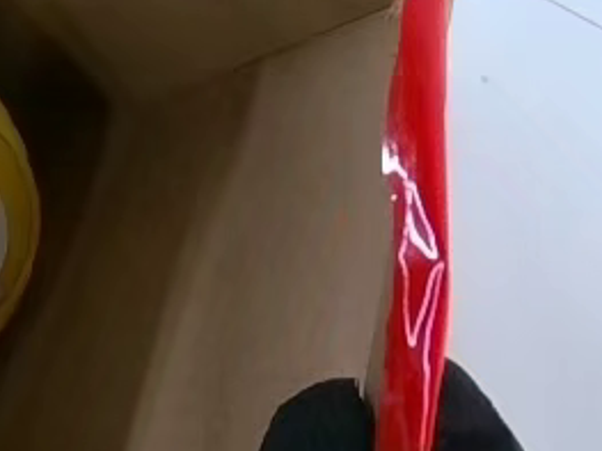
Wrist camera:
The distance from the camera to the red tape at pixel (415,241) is 0.069 m.
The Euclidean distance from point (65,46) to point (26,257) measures 0.055 m.
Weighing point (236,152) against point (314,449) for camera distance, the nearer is point (314,449).
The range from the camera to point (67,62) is 0.217 m.
